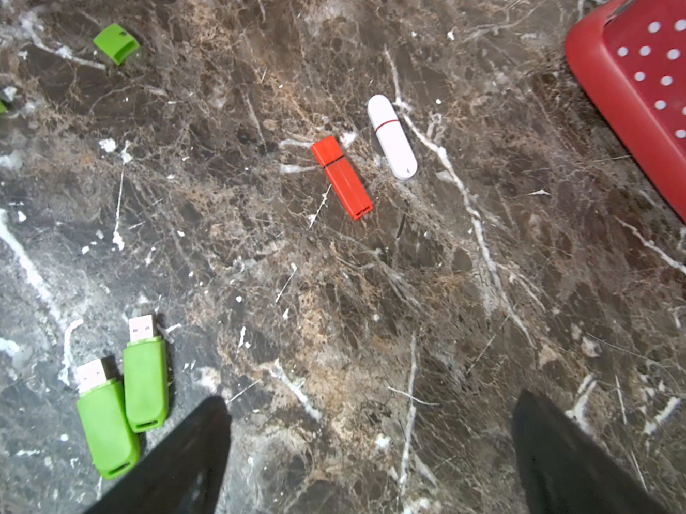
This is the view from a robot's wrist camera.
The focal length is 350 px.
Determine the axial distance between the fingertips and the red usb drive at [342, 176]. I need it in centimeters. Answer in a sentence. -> The forward distance from the fingertips along the gripper's pointing direction to the red usb drive at [342, 176] is 15.5 centimeters.
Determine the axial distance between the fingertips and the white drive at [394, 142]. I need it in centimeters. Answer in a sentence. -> The forward distance from the fingertips along the gripper's pointing direction to the white drive at [394, 142] is 17.6 centimeters.
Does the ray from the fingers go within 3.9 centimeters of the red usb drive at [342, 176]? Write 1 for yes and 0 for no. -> 1
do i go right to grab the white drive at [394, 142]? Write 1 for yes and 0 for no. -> 1
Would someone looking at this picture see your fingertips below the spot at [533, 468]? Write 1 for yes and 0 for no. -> 0.
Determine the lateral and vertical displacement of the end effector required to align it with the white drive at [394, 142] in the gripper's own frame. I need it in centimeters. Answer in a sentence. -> Move the gripper 1.2 centimeters to the right and 2.2 centimeters up.
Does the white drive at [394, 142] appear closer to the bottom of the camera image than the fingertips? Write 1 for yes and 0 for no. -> 0.
